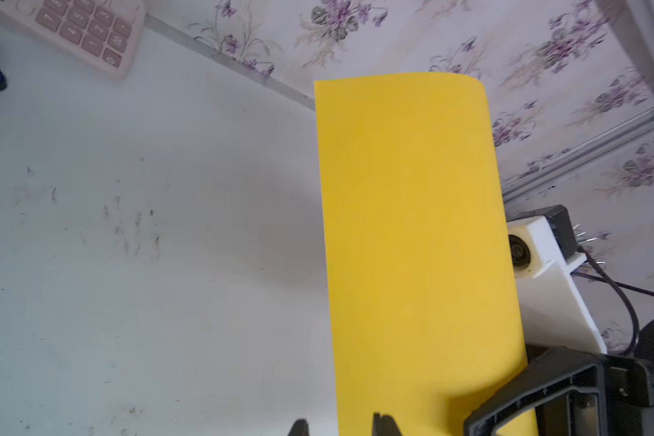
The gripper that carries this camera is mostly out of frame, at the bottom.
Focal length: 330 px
**Where's the yellow paper located at (424, 307) relative to the claw, left or right?
A) right
B) left**
A

**How much farther forward along the tool axis is the yellow paper located at (424, 307) than the fingertips?
A) 12.5 centimetres
B) 7.1 centimetres
C) 4.0 centimetres
D) 22.2 centimetres**
B

